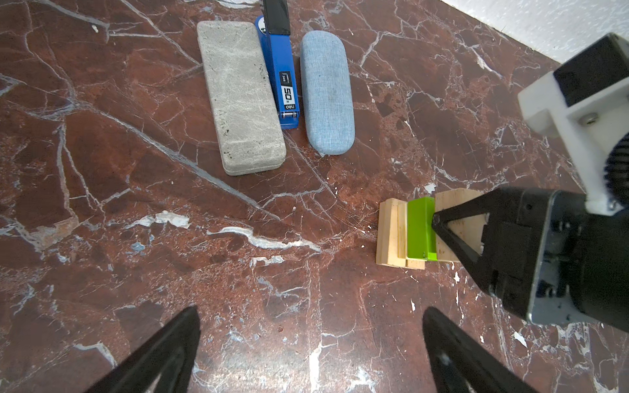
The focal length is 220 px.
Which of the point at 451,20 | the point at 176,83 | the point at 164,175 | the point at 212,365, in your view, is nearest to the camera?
the point at 212,365

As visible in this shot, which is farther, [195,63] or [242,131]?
[195,63]

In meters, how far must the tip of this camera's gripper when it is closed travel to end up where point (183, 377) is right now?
0.05

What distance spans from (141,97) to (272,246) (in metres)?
0.21

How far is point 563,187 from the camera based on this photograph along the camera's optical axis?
428mm

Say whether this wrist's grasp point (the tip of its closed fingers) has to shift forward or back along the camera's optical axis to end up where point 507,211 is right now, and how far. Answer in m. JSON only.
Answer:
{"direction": "forward", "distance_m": 0.038}

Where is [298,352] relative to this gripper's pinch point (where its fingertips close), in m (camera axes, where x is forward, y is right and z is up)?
(0.141, -0.014, -0.105)

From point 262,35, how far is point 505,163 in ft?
1.46

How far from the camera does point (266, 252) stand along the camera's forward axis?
0.25 metres

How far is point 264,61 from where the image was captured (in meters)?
0.26

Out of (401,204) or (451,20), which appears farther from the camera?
(451,20)

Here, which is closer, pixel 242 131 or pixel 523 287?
pixel 523 287

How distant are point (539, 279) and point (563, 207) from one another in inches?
1.43

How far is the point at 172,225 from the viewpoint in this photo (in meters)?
0.23

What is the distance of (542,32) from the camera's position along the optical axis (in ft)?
1.61

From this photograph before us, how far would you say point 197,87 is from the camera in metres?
0.26

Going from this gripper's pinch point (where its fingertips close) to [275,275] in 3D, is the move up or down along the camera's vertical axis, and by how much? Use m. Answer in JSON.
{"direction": "down", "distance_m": 0.032}

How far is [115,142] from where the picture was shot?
0.23 metres

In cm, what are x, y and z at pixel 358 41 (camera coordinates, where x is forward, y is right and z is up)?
(35.0, 7.2, 22.9)

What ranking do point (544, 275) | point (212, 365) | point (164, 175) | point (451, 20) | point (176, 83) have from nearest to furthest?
point (544, 275) → point (212, 365) → point (164, 175) → point (176, 83) → point (451, 20)

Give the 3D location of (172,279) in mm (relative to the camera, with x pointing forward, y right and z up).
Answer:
(216, -138, -76)

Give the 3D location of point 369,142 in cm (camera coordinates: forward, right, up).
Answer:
(31.6, 8.0, 7.1)

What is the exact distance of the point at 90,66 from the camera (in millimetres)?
233

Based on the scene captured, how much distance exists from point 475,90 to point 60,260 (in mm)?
614

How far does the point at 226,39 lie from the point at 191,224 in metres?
0.19

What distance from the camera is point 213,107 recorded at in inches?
8.96

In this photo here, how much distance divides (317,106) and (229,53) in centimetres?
11.1
